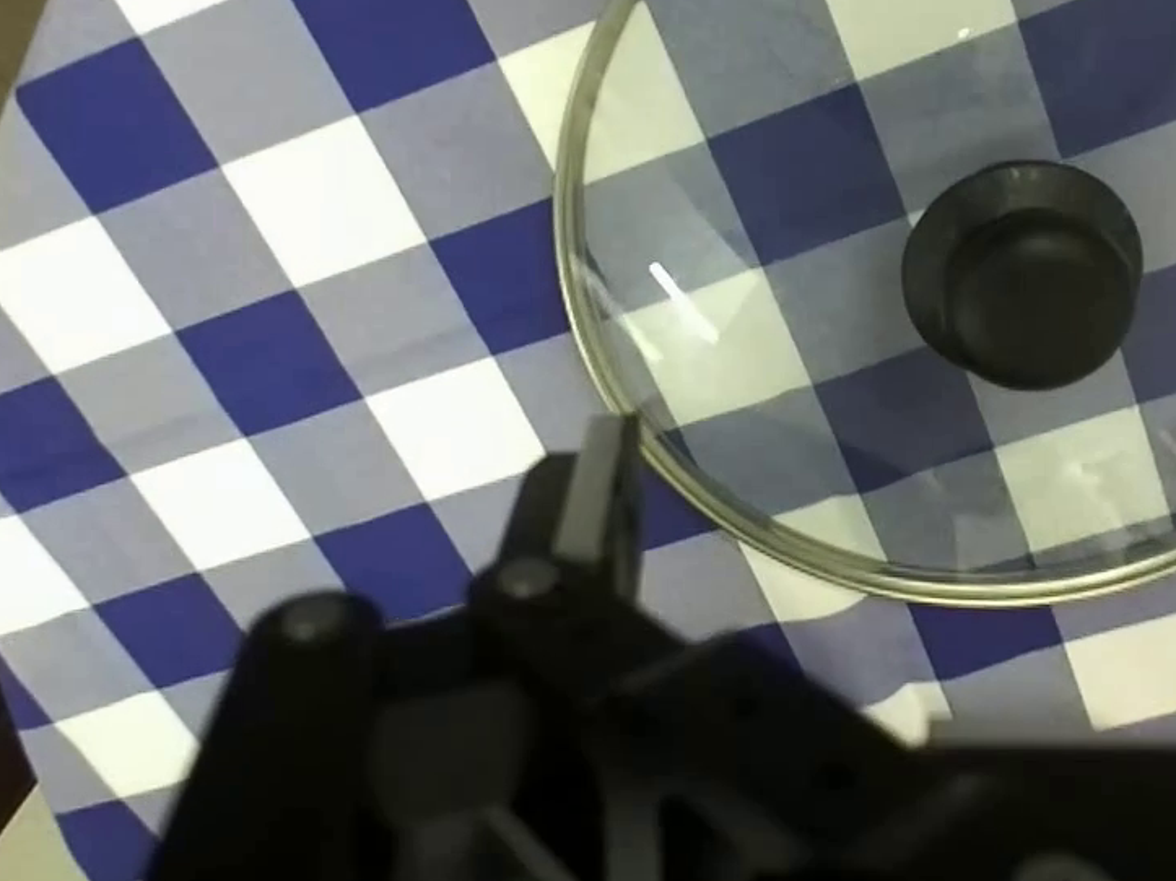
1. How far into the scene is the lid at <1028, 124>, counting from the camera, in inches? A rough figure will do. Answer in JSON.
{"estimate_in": 12}
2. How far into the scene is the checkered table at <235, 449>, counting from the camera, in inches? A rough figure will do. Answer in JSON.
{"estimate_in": 15}
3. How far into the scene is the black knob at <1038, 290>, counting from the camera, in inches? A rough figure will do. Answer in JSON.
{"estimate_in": 11}
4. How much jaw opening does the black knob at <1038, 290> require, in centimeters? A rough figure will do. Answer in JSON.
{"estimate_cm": 6}
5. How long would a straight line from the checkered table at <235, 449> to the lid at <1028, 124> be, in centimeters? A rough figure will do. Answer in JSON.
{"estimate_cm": 26}
